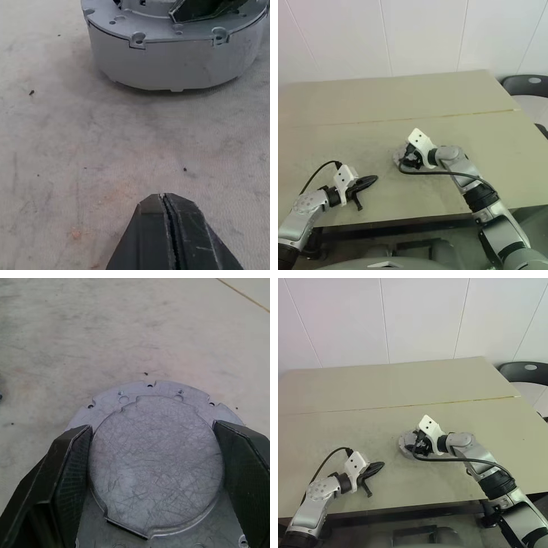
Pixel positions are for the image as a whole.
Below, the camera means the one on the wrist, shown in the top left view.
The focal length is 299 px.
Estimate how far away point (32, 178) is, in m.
0.108
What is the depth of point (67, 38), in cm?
17.7
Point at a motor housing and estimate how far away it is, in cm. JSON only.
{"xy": [175, 52], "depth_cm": 11.8}
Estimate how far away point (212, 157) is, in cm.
10.8
